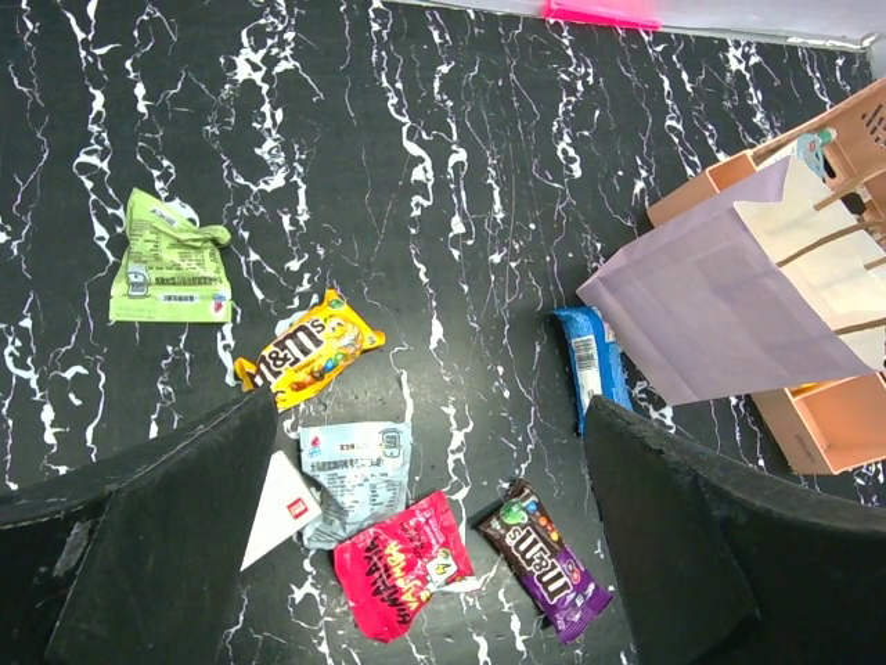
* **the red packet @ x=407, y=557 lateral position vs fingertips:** 18mm left
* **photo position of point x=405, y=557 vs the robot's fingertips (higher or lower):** lower
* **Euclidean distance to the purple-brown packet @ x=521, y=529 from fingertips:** 340mm
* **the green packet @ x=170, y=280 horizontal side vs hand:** left
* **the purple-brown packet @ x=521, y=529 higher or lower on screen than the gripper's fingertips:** lower
